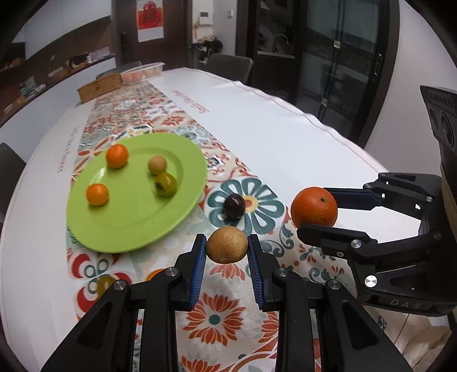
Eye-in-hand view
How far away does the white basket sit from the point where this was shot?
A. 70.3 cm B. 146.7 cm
A. 70.3 cm
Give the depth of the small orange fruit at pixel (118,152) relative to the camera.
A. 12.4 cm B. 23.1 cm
B. 23.1 cm
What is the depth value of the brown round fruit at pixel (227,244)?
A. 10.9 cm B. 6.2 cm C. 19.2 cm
A. 10.9 cm
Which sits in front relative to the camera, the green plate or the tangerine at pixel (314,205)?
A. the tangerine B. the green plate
A. the tangerine
